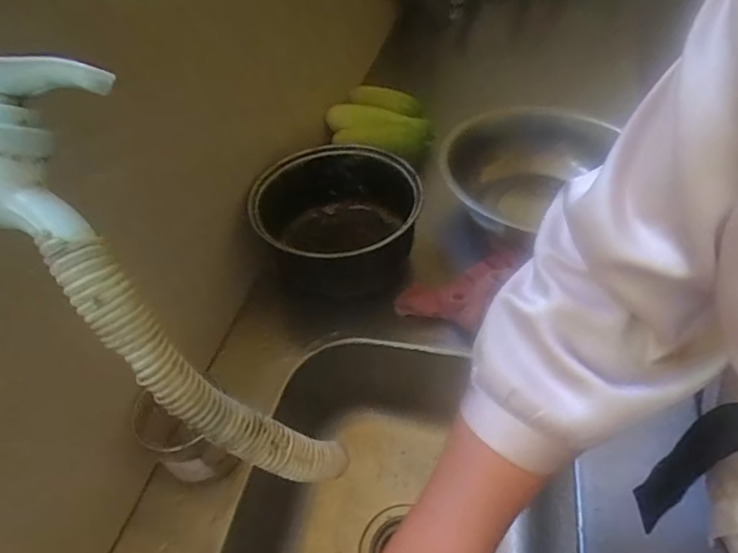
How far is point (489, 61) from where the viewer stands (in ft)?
4.144

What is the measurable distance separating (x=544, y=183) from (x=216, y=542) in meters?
0.644

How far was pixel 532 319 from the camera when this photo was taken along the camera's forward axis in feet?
0.955

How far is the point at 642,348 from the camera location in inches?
11.87

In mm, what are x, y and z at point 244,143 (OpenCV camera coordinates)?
(-249, -267, 1019)

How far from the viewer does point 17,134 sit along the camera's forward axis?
201 millimetres

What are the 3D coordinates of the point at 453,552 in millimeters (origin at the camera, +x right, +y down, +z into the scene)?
(47, 154, 283)

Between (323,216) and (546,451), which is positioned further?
(323,216)

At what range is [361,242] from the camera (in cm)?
76.9

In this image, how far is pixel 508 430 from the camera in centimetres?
29.1

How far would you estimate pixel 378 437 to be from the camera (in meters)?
0.669

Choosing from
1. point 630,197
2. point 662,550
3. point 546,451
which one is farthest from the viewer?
point 662,550

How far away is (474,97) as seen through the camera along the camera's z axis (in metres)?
1.274

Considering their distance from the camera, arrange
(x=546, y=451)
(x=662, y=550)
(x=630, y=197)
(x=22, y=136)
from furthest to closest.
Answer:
(x=662, y=550) → (x=546, y=451) → (x=630, y=197) → (x=22, y=136)

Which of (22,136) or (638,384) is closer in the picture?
(22,136)

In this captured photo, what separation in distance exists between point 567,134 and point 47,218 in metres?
0.755

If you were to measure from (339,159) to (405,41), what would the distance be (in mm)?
539

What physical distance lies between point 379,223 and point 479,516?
0.522 m

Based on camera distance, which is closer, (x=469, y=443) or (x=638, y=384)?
(x=638, y=384)

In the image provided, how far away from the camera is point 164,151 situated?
0.995 m

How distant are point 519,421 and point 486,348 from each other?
0.046m

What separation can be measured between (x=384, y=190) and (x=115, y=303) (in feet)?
1.863

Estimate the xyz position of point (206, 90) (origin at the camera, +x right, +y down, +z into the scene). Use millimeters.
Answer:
(-255, -291, 797)
